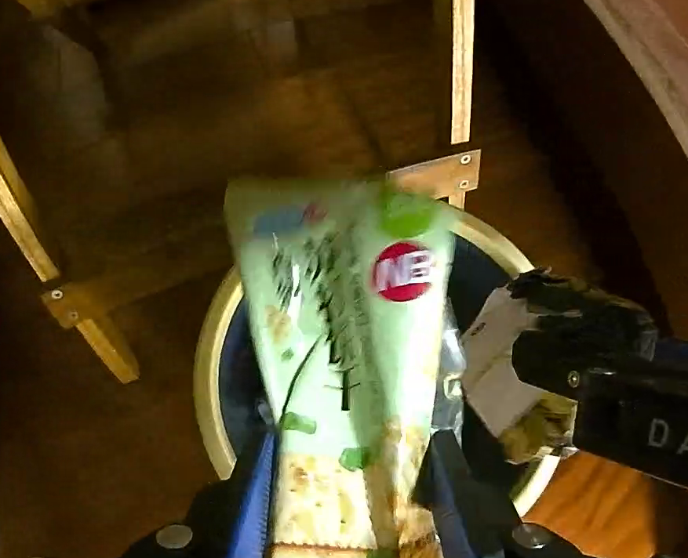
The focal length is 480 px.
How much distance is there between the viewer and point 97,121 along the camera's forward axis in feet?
1.955

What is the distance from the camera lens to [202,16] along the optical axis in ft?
2.164

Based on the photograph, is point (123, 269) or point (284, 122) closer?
point (123, 269)

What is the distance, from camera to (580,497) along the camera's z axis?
48.9cm

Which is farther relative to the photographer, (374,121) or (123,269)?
(374,121)

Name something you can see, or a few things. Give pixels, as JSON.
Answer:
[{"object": "round bin", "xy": [208, 340]}, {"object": "green cracker packet", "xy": [345, 356]}, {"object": "crumpled wrapper", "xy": [510, 371]}]

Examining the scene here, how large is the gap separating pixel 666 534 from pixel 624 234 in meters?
0.404

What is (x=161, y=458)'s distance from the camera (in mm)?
485

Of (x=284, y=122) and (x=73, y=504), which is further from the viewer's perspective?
(x=284, y=122)

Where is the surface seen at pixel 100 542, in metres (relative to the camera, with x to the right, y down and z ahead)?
(-0.283, 0.296, 0.448)

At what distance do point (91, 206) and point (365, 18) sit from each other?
48.7 cm

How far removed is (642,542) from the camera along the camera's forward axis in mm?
470

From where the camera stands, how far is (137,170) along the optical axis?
582 millimetres

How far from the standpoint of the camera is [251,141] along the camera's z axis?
1.987 ft

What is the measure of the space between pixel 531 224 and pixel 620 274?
5.33 inches

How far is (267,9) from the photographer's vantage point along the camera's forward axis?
67.3 centimetres

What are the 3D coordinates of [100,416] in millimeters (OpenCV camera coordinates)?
(-279, 151, 488)

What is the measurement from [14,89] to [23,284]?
345 mm
